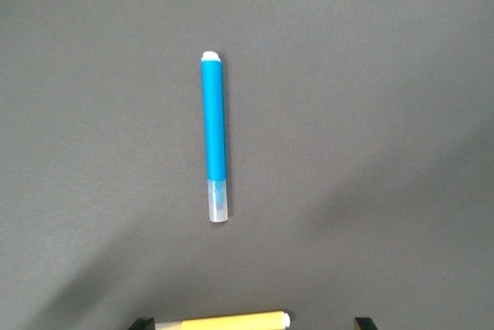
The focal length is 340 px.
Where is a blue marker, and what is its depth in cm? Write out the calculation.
Location: (212, 75)
Edges: (211, 51), (218, 221)
Apparent size = √((218 − 211)² + (221 − 51)²) = 170 px
Real size ≈ 13.4 cm
Depth = focal length × real size ÷ apparent size = 340 × 13.4 ÷ 170 = 26.8 cm
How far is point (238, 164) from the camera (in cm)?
28.6
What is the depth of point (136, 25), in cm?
26.5
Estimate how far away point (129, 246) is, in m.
0.30
